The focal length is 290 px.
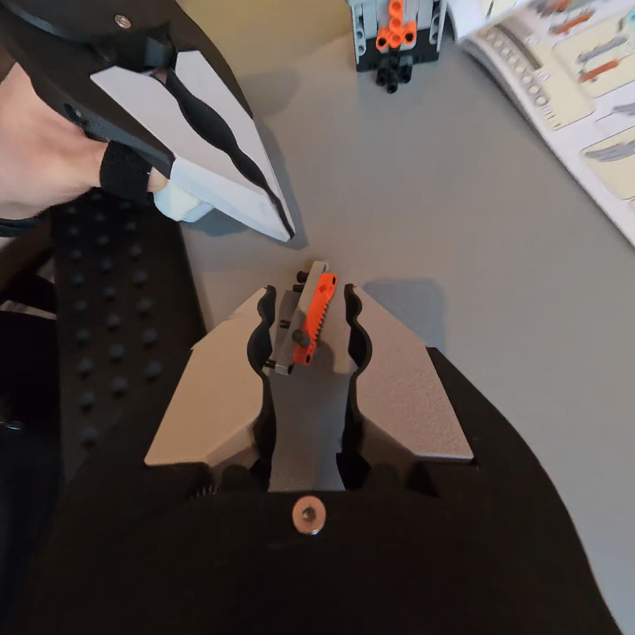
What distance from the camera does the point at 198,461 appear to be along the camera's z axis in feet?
0.205

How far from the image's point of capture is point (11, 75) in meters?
0.138

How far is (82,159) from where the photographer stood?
143 mm

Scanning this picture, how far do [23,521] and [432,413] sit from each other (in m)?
0.253

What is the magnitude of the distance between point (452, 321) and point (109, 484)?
0.153 metres

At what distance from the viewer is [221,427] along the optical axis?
6.9 centimetres

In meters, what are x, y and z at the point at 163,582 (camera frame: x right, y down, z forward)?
(-0.023, 0.039, 0.043)

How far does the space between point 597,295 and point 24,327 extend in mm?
398

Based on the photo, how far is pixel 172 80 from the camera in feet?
0.451

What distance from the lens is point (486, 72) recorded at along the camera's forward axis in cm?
18.7

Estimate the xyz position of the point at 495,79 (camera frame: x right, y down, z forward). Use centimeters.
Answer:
(11.4, -15.3, 18.4)

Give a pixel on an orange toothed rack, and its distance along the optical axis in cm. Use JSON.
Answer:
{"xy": [317, 324], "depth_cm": 16.4}

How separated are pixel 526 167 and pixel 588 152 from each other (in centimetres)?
2.9

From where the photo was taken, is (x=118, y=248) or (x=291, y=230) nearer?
(x=291, y=230)

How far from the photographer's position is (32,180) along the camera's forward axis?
15.6 centimetres

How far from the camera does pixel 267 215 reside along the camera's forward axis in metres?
0.149

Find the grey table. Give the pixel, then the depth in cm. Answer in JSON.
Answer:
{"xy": [472, 231], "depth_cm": 16.5}

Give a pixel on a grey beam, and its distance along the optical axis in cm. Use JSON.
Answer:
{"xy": [307, 299], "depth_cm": 16.5}

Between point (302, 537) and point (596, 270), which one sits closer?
point (302, 537)

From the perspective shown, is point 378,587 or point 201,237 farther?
point 201,237
